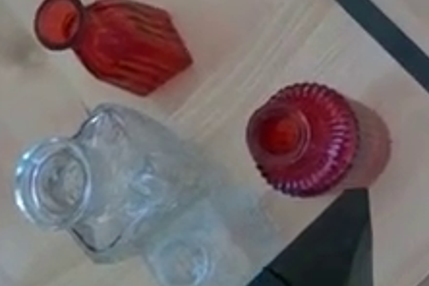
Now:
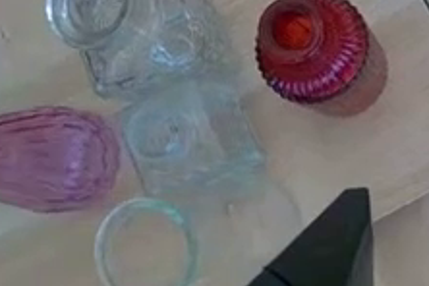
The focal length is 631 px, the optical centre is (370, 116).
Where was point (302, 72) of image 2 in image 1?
[302, 168]
